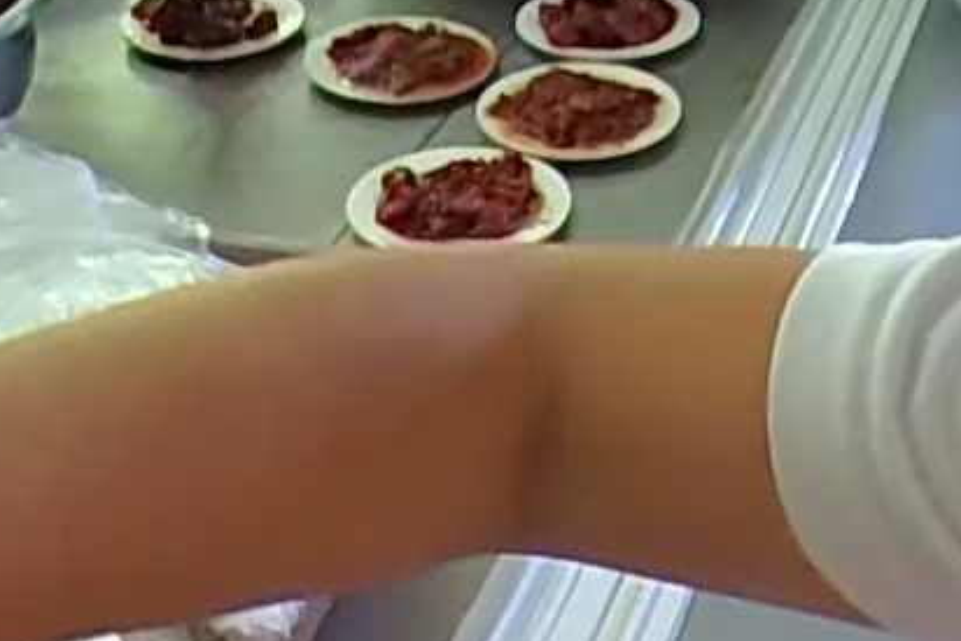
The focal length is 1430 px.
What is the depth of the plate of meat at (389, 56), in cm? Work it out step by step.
Edges: (305, 62), (497, 62)
Physical size ≈ 15.2 cm
Size in pixels = 497 - 305 = 192 px
Depth = focal length · physical size / size in pixels = 1430 · 15.2 / 192 = 113.2 cm
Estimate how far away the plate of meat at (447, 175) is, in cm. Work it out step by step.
Edges: (346, 199), (571, 194)
Physical size ≈ 15.2 cm
Size in pixels = √((571 - 346)² + (199 - 194)²) = 225 px
Depth = focal length · physical size / size in pixels = 1430 · 15.2 / 225 = 96.6 cm
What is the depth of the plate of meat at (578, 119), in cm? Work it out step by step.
Edges: (474, 112), (682, 112)
Physical size ≈ 15.5 cm
Size in pixels = 682 - 474 = 208 px
Depth = focal length · physical size / size in pixels = 1430 · 15.5 / 208 = 106.6 cm
